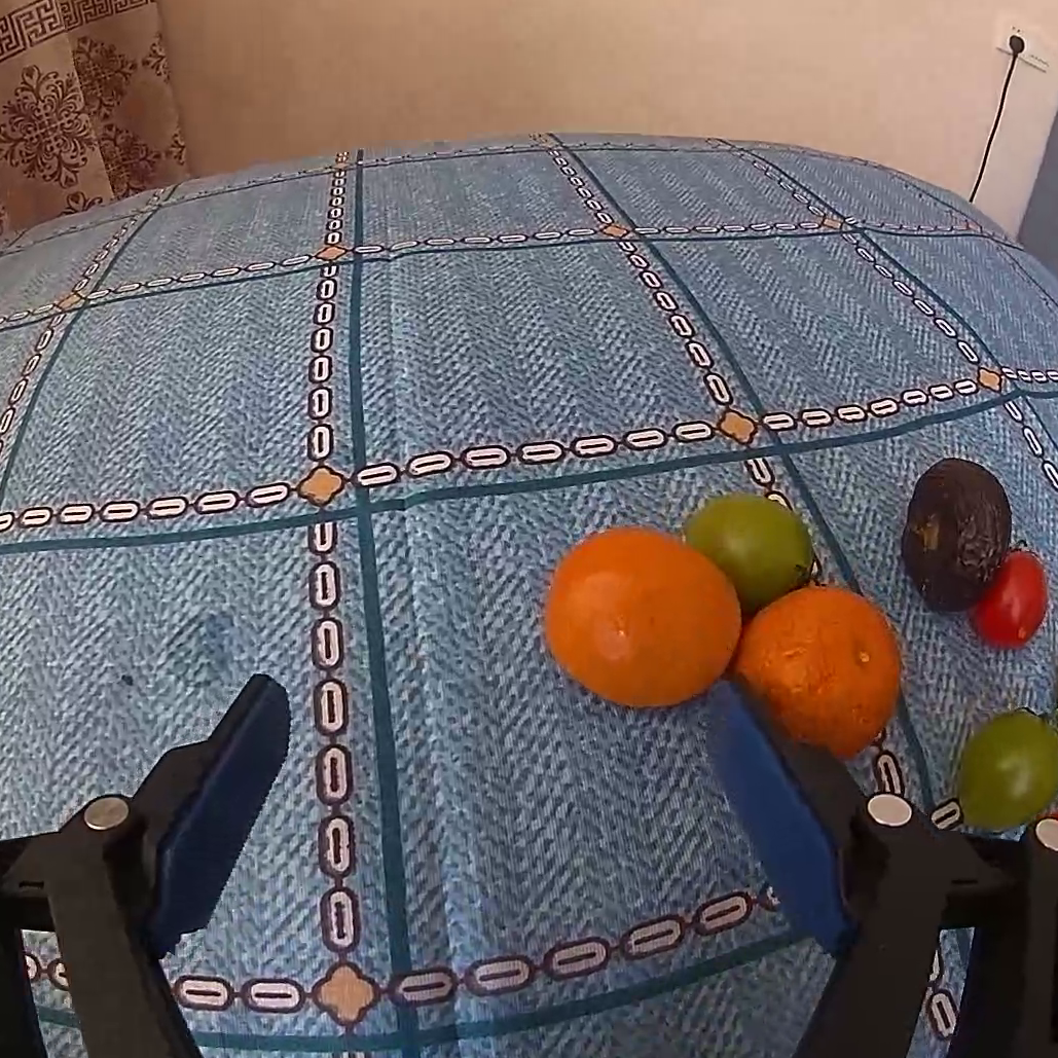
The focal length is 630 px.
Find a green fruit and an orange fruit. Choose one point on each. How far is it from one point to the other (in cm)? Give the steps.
Green fruit: pixel (759, 542), depth: about 13.7 cm
Orange fruit: pixel (640, 612), depth: about 12.1 cm
Offset across the image: about 3.5 cm
Depth offset = 13.7 - 12.1 = 1.6 cm
Straight-line distance = sqrt(offset across the image^2 + depth offset^2) = sqrt(3.5^2 + 1.6^2) = 3.8 cm
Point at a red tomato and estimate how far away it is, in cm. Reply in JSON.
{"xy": [1011, 612], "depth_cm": 12.6}
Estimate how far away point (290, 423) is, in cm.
18.9
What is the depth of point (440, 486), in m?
0.173
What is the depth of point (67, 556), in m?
0.156
